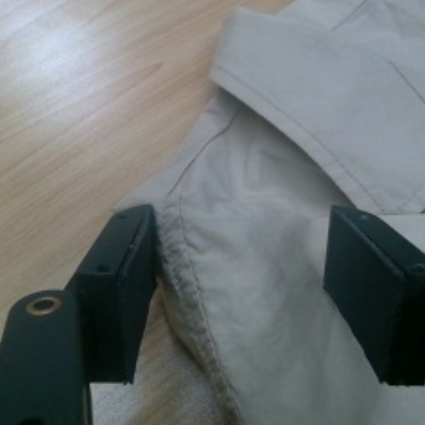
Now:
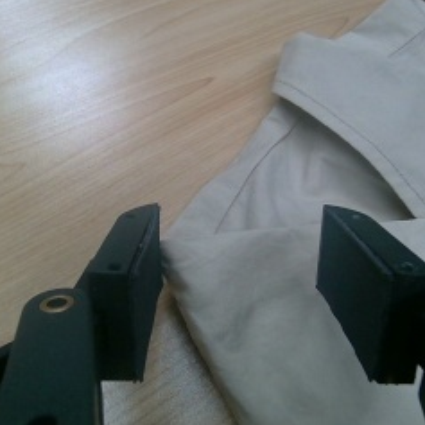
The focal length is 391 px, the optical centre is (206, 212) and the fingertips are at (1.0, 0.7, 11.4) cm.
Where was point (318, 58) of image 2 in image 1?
[254, 37]
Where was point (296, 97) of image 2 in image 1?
[231, 84]
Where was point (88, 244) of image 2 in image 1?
[29, 264]
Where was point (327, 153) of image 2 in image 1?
[266, 144]
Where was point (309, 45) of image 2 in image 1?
[245, 22]
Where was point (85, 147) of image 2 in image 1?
[26, 156]
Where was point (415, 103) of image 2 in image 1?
[359, 80]
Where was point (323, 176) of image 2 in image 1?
[263, 170]
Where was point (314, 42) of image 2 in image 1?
[251, 18]
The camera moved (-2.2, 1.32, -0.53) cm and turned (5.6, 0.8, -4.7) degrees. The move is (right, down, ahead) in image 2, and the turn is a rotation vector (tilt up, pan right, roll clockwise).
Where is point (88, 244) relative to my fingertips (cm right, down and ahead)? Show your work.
In image 1: (29, 264)
Lens distortion: small
With the camera's turn undone = (29, 264) rotated by (-5.6, -0.8, 4.7) degrees = (14, 289)
Shift in x = 14 - 88 = -74 px
Pixels from centre = 14 - 206 = -192 px
Depth = (focal length * move right - pixels from centre * move ahead) / shift = (391 * (-2.2) - (-192) * (-0.53)) / (-74) = (-860.2 - 101.76) / (-74) = -961.96 / (-74) = 13.0 cm
Right of the camera = (x - centre x) * depth / focal length = (88 - 206) * 13.0 / 391 = -3.9 cm
Down from the camera = (y - centre y) * depth / focal length = (244 - 212) * 13.0 / 391 = 1.1 cm
From the fingertips = (right, down, depth) - fingertips = (-3.9, 1.1, 13.0) - (1.0, 0.7, 11.4) = (-4.9, 0.4, 1.6) cm
Would the fingertips close on that exact spot? maybe
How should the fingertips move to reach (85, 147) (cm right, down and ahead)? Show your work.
In image 1: (26, 156)
Lens distortion: small
With the camera's turn undone = (26, 156) rotated by (-5.6, -0.8, 4.7) degrees = (25, 180)
Shift in x = 25 - 85 = -60 px
Pixels from centre = 25 - 206 = -181 px
Depth = (focal length * move right - pixels from centre * move ahead) / shift = (391 * (-2.2) - (-181) * (-0.53)) / (-60) = (-860.2 - 95.93) / (-60) = -956.13 / (-60) = 15.9 cm
Right of the camera = (x - centre x) * depth / focal length = (85 - 206) * 15.9 / 391 = -4.9 cm
Down from the camera = (y - centre y) * depth / focal length = (147 - 212) * 15.9 / 391 = -2.6 cm
From the fingertips = (right, down, depth) - fingertips = (-4.9, -2.6, 15.9) - (1.0, 0.7, 11.4) = (-5.9, -3.3, 4.5) cm
Would the fingertips close on that exact spot? no
